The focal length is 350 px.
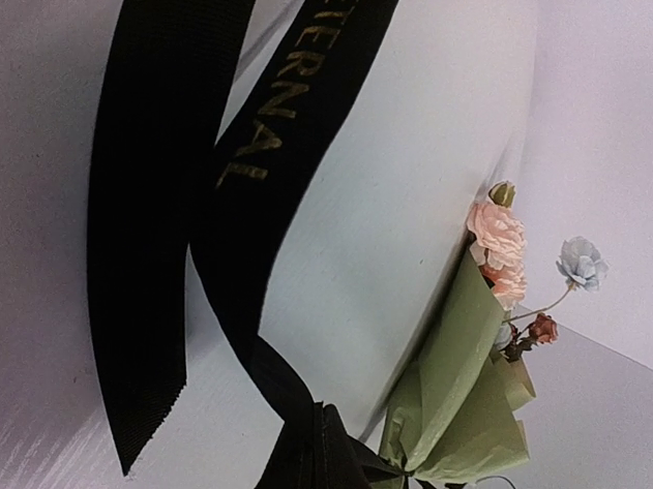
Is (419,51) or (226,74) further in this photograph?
(419,51)

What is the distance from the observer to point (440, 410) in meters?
0.294

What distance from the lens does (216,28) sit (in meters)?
0.060

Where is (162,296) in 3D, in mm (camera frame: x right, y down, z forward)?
(-38, 12, 76)

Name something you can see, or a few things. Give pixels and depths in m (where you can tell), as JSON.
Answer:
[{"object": "ribbon", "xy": [263, 192], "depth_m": 0.069}, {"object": "bouquet", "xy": [465, 399]}]

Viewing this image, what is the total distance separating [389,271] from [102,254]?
16.2 centimetres

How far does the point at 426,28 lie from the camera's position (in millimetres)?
134

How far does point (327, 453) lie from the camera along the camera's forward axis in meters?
0.068

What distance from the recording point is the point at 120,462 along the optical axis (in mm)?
89

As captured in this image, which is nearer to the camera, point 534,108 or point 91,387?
point 91,387

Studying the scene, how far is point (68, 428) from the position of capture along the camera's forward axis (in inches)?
2.75

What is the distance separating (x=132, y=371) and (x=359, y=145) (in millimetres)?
106

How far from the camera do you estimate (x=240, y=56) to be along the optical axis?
0.228 feet

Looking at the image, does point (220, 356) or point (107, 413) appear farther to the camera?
point (220, 356)

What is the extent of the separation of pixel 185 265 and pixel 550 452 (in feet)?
3.412

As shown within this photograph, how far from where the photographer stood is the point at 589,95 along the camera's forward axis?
402mm

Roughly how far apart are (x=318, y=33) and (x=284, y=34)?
0.040 ft

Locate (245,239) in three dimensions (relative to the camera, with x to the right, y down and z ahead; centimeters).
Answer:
(-1.6, -0.1, 7.0)
